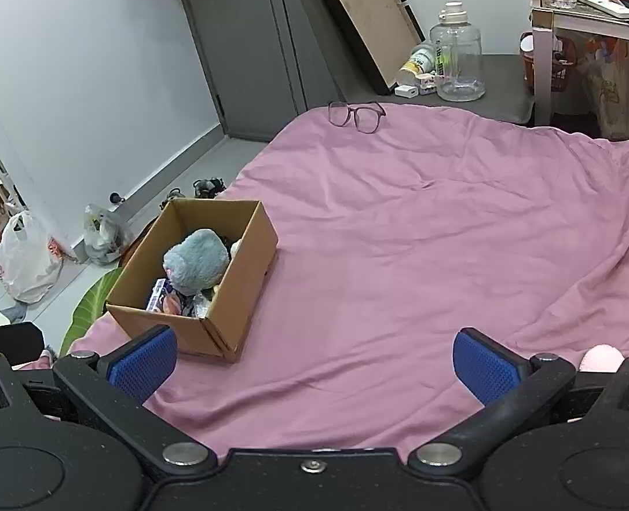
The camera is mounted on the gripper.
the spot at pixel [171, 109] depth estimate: 1.7 metres
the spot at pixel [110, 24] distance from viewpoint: 1.3 metres
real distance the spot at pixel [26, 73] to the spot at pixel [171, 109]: 0.7 metres
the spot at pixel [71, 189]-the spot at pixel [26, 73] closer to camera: The spot at pixel [26, 73]
